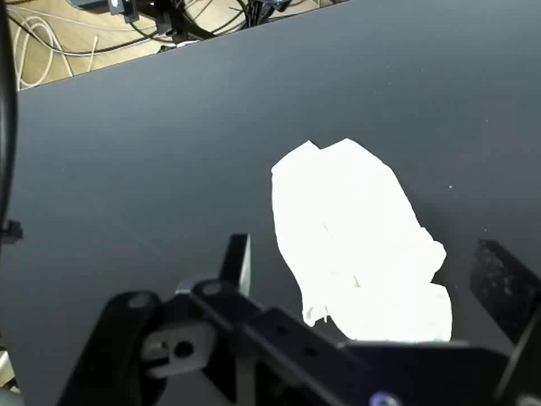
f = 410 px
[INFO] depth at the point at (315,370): 3.1 in
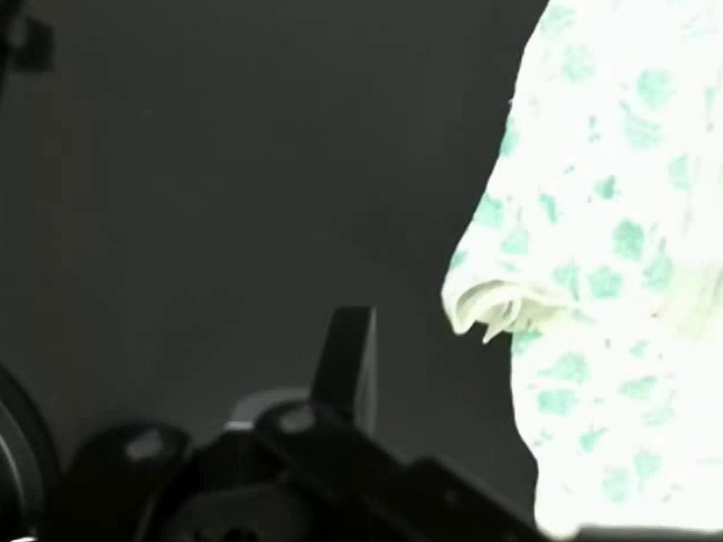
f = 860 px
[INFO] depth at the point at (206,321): 14.7 in
